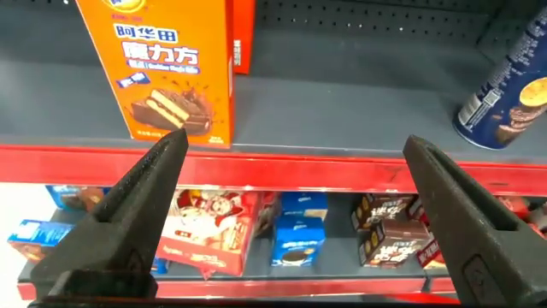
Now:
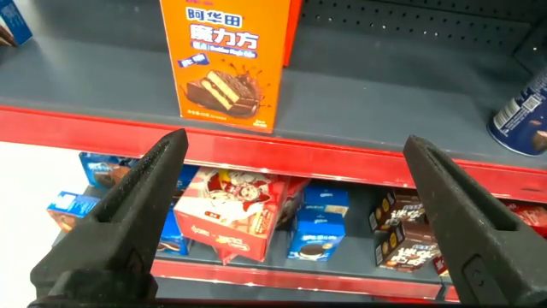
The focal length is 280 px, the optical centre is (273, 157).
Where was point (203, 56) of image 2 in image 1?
[143, 75]
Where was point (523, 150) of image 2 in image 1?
[488, 144]
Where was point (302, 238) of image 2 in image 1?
[283, 245]
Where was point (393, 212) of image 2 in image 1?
[373, 210]
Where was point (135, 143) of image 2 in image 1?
[84, 170]
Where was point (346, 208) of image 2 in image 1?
[325, 210]
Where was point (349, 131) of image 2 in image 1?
[313, 139]
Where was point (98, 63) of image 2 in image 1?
[40, 85]
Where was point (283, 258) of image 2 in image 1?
[266, 267]
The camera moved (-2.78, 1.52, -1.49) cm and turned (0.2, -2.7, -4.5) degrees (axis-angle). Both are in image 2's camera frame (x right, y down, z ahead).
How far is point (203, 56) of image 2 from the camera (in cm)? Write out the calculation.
Match in image 1: (143, 75)
Lens distortion: small
With the camera's turn undone = (143, 75) rotated by (-0.2, 2.7, 4.5) degrees = (165, 68)
Disparity in x = 165 - 203 = -38 px
Pixels from centre = 165 - 273 = -108 px
Depth = (focal length * move right - pixels from centre * move ahead) / disparity = (280 * (-2.78) - (-108) * (-1.49)) / (-38) = (-778.4 - 160.92) / (-38) = -939.32 / (-38) = 24.7 cm
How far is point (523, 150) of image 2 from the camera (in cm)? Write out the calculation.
Match in image 1: (488, 144)
Lens distortion: small
With the camera's turn undone = (488, 144) rotated by (-0.2, 2.7, 4.5) degrees = (510, 163)
Disparity in x = 510 - 523 = -13 px
Pixels from centre = 510 - 273 = 237 px
Depth = (focal length * move right - pixels from centre * move ahead) / disparity = (280 * (-2.78) - 237 * (-1.49)) / (-13) = (-778.4 - (-353.13)) / (-13) = -425.27 / (-13) = 32.7 cm
